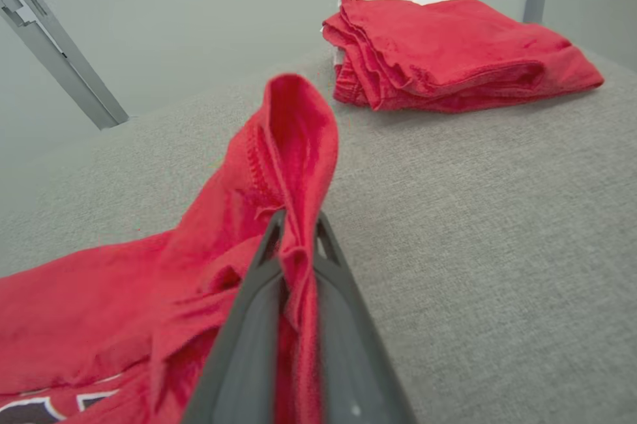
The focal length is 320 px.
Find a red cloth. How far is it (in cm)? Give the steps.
Position in the image: (444, 56)
Edges: (346, 53), (585, 58)
Apparent span = √((585 - 346)² + (58 - 53)²) = 239 px
Real span ≈ 14.7 cm
Depth = focal length · real span / apparent span = 320 · 14.7 / 239 = 19.7 cm
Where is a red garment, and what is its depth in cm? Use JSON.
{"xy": [113, 312], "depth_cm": 15.9}
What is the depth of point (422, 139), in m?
0.20
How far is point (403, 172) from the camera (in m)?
0.19
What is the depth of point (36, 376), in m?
0.15
